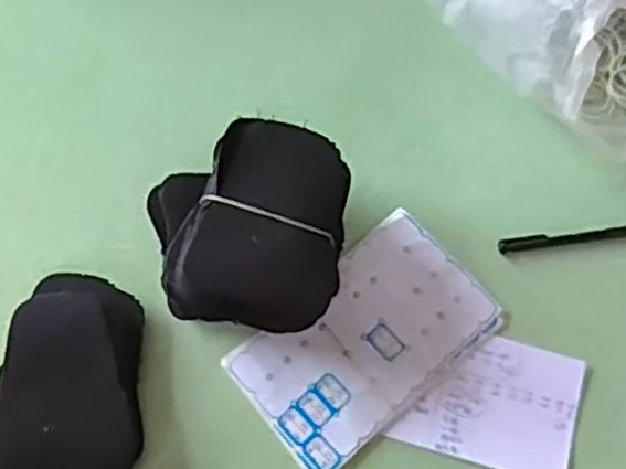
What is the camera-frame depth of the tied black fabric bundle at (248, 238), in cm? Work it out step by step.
Opposite edges: (255, 118), (255, 329)
True size parallel to the image plane ≈ 16.4 cm
Size in the image = 329 − 118 = 211 px
Focal length ≈ 770 px
Distance = focal length × true size ÷ size in the image = 770 × 16.4 ÷ 211 = 59.8 cm
